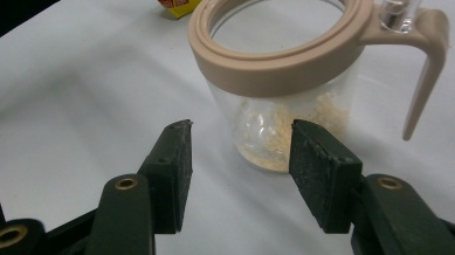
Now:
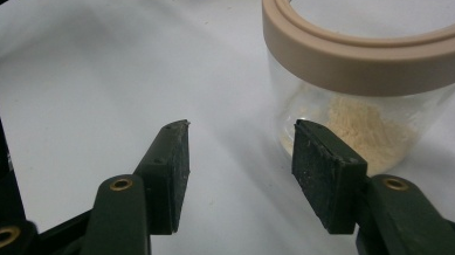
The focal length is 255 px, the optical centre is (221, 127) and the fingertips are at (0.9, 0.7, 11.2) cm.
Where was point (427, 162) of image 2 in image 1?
[360, 148]
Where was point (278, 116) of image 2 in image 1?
[231, 128]
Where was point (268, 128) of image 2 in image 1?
[225, 137]
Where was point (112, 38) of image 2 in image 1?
[85, 83]
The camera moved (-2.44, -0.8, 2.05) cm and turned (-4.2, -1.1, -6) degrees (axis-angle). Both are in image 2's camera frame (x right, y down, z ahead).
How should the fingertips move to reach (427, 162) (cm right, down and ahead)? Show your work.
In image 1: (360, 148)
Lens distortion: small
With the camera's turn undone = (360, 148) rotated by (4.2, 1.1, 6) degrees = (364, 144)
Disparity in x = 364 − 427 = -63 px
Pixels from centre = 364 − 221 = 143 px
Depth = (focal length × move right − pixels from centre × move ahead) ÷ disparity = (255 × (-2.44) − 143 × 2.05) ÷ (-63) = (-622.2 − 293.15) ÷ (-63) = -915.35 ÷ (-63) = 14.5 cm
Right of the camera = (x − centre x) × depth ÷ focal length = (427 − 221) × 14.5 ÷ 255 = 11.7 cm
Down from the camera = (y − centre y) × depth ÷ focal length = (162 − 127) × 14.5 ÷ 255 = 2.0 cm
Offset = (right, down, depth) − fingertips = (11.7, 2.0, 14.5) − (0.9, 0.7, 11.2) = (10.8, 1.3, 3.3) cm
Between the fingers? no
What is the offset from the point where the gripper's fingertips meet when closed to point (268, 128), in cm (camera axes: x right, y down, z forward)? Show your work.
In image 1: (225, 137)
Lens distortion: small
With the camera's turn undone = (225, 137) rotated by (4.2, 1.1, 6) degrees = (230, 119)
Disparity in x = 230 − 268 = -38 px
Pixels from centre = 230 − 221 = 9 px
Depth = (focal length × move right − pixels from centre × move ahead) ÷ disparity = (255 × (-2.44) − 9 × 2.05) ÷ (-38) = (-622.2 − 18.45) ÷ (-38) = -640.65 ÷ (-38) = 16.9 cm
Right of the camera = (x − centre x) × depth ÷ focal length = (268 − 221) × 16.9 ÷ 255 = 3.1 cm
Down from the camera = (y − centre y) × depth ÷ focal length = (128 − 127) × 16.9 ÷ 255 = 0.1 cm
Offset = (right, down, depth) − fingertips = (3.1, 0.1, 16.9) − (0.9, 0.7, 11.2) = (2.2, -0.6, 5.7) cm
Between the fingers? no
